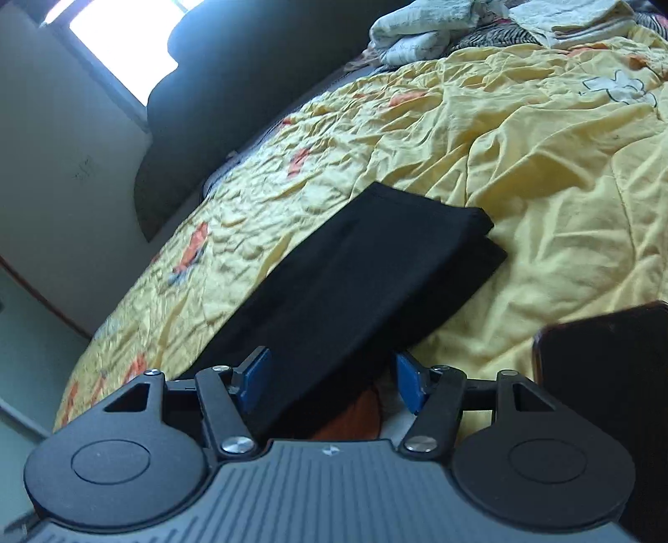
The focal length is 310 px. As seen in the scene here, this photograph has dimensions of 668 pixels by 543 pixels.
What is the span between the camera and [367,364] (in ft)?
0.430

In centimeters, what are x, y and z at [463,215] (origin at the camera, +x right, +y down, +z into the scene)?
(7.5, -3.6, 16.4)

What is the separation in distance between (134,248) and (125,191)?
29.9cm

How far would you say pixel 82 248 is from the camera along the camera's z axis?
1.253m

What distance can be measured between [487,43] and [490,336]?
648mm

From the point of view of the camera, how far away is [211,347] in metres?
0.253

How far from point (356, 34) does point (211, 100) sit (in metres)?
0.872

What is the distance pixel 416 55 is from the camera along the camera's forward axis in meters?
0.589

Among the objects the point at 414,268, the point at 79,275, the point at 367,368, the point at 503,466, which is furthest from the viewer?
the point at 79,275

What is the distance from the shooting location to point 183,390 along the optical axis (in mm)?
83

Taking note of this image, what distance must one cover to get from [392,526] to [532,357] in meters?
0.101

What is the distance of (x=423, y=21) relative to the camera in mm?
542

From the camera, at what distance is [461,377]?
0.281 ft

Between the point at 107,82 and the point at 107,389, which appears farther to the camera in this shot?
the point at 107,82

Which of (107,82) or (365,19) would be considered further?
(365,19)

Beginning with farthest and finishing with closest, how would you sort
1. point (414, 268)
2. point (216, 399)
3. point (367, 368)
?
point (414, 268) → point (367, 368) → point (216, 399)

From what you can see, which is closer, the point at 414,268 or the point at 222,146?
the point at 414,268

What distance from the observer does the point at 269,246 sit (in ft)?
1.103

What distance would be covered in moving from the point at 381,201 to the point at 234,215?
0.340 m

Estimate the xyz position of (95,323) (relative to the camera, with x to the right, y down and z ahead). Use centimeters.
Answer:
(-136.2, 25.7, 142.0)

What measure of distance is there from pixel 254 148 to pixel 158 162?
1.866 feet

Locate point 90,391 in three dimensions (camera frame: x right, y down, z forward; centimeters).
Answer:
(-51.9, 24.2, 49.5)

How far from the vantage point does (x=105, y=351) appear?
0.587m
